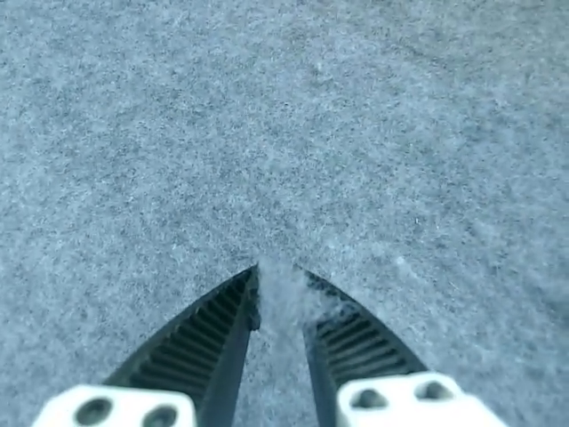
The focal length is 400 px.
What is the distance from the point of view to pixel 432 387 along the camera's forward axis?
3.10 inches

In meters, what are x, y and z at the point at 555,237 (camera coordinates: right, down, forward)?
(0.111, 0.011, 0.165)

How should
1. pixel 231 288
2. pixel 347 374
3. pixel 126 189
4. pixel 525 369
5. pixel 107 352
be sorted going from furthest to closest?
pixel 126 189 > pixel 107 352 > pixel 525 369 > pixel 231 288 > pixel 347 374

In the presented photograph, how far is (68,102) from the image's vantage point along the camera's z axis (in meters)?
0.224

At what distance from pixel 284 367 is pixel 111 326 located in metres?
0.077

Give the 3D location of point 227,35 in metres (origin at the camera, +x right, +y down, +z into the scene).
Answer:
(-0.033, -0.100, 0.228)

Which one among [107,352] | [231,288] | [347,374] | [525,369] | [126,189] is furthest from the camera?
[126,189]

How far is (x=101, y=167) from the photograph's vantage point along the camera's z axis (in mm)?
206

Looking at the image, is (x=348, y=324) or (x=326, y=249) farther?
(x=326, y=249)

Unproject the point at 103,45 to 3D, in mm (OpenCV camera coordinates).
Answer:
(-107, -98, 238)

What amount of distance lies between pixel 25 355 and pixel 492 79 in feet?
0.817

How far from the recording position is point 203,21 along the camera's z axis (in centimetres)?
23.4

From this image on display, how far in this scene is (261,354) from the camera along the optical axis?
16.3cm

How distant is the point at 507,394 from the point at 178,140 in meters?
0.181

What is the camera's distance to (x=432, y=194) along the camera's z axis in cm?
17.8

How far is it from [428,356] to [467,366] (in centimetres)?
1.4

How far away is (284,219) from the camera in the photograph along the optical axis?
18.3 centimetres

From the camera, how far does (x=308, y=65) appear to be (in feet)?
0.699

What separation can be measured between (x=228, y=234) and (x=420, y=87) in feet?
0.390

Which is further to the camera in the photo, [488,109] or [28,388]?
[488,109]

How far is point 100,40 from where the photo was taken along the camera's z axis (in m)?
0.239

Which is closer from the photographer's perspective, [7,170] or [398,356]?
[398,356]
